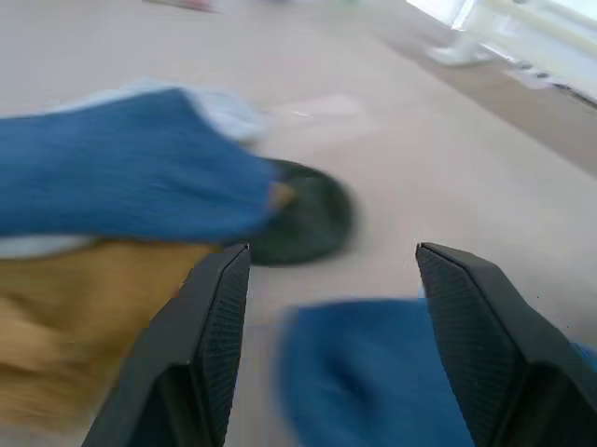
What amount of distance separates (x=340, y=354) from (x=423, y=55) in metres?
0.49

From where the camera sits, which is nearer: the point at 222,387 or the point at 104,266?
the point at 222,387

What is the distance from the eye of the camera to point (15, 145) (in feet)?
0.47

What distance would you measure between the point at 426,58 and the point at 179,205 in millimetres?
463

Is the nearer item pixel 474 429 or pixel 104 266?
pixel 474 429

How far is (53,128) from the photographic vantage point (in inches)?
6.09

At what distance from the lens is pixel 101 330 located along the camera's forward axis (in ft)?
0.39

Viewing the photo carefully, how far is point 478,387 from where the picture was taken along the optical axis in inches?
2.76

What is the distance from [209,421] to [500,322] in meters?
0.06

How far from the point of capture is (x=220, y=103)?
0.777 feet

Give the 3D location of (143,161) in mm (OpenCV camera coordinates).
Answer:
(-67, -27, 156)

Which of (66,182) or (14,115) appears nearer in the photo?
(66,182)

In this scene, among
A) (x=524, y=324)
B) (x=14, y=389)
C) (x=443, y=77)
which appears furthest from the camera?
(x=443, y=77)

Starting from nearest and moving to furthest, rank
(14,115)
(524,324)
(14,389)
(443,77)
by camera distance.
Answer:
(524,324)
(14,389)
(14,115)
(443,77)

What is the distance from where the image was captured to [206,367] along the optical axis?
0.06m

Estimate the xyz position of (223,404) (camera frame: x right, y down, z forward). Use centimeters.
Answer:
(-1.5, 3.6, 7.2)

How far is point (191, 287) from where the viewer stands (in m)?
0.07

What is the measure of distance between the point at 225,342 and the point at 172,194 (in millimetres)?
95

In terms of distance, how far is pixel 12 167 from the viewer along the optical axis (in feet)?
0.44

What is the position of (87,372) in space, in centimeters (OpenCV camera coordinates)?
(-6.8, 4.8, 11.5)

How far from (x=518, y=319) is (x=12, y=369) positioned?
0.447ft

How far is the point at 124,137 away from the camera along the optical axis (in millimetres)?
160

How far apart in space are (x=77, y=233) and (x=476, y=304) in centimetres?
13.4
